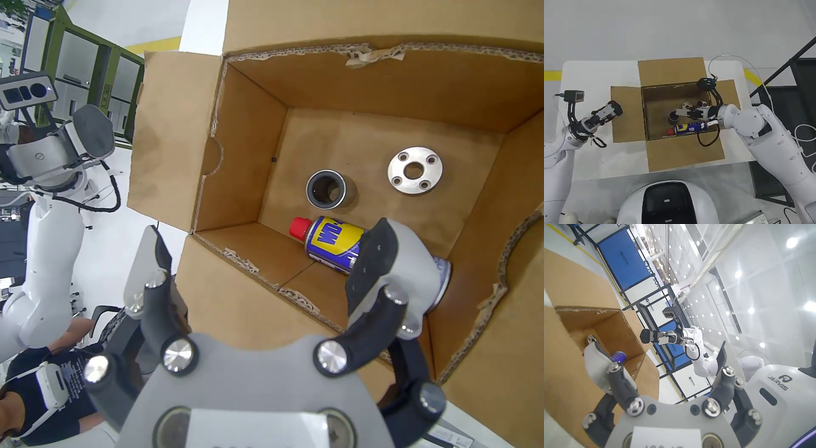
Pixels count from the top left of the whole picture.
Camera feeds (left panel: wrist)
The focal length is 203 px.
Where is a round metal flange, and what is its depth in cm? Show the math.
Location: (413, 170)
Opposite edges: (415, 147), (415, 194)
Apparent size = 194 - 147 = 47 px
True size ≈ 5.7 cm
Distance from the camera = focal length * true size / apparent size = 203 * 5.7 / 47 = 24.6 cm
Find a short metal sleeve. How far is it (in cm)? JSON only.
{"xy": [329, 189], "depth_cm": 29.3}
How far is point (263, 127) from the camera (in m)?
0.324
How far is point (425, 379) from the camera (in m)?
0.064
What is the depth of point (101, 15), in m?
2.332
